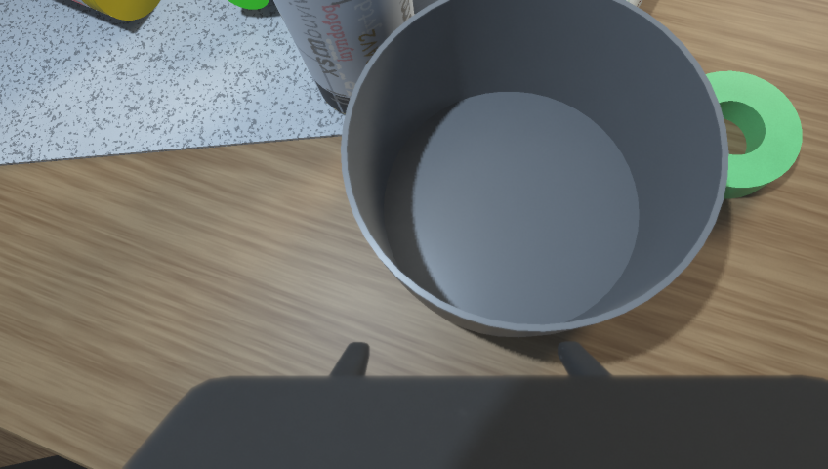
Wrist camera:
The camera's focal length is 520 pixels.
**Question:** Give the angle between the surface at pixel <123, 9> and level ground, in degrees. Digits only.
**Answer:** 90

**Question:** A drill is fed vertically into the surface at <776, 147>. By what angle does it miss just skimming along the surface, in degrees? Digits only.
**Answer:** 90

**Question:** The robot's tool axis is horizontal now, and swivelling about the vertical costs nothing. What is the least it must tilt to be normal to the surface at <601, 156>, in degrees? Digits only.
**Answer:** 90

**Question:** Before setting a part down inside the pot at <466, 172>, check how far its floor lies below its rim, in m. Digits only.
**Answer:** 0.09

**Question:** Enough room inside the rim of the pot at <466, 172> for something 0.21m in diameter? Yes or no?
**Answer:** No

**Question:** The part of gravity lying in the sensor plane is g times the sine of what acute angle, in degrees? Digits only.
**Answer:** 15

